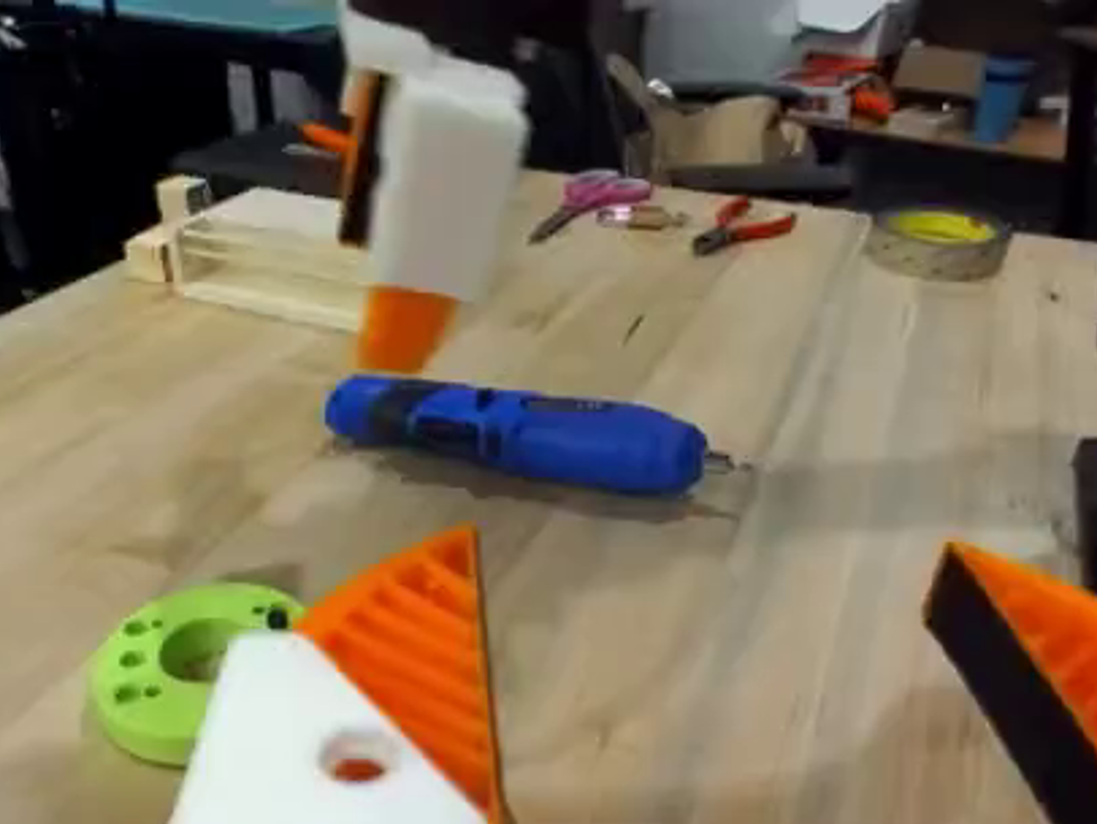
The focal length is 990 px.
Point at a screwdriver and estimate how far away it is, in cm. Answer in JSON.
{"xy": [605, 445], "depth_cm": 49.2}
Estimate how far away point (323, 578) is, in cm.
46.0
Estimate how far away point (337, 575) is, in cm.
46.2
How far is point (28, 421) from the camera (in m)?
0.584
